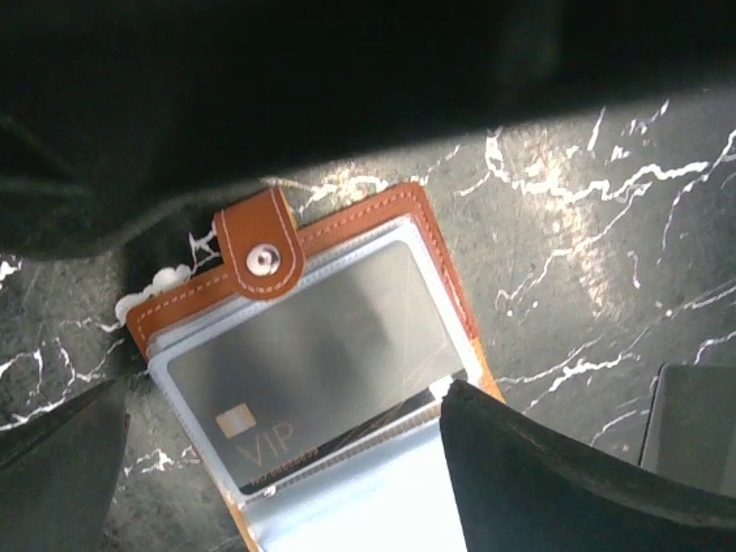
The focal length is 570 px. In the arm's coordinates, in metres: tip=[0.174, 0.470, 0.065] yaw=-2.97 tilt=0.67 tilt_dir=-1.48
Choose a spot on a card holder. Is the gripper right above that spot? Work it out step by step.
Card holder: pixel (278, 342)
Spot straight below the gripper: (275, 359)
Offset right in the image ≈ 0.001 m
Offset up in the image ≈ 0.005 m
Image right, in the arm's axes = (cos(yaw), sin(yaw)) = (cos(-2.97), sin(-2.97)) = (-0.985, -0.171)
Image up, in the arm's axes = (-sin(yaw), cos(yaw)) = (0.171, -0.985)
Move = offset right × image right + offset up × image up = 0.001 × (-0.985, -0.171) + 0.005 × (0.171, -0.985) = (0.000, -0.005) m
Target = tip + move = (0.174, 0.470) + (0.000, -0.005) = (0.174, 0.465) m
Length of the move = √(0.000² + (-0.005)²) = 0.005 m
Lined up (within 0.02 m)? 0.005 < 0.02, so yes
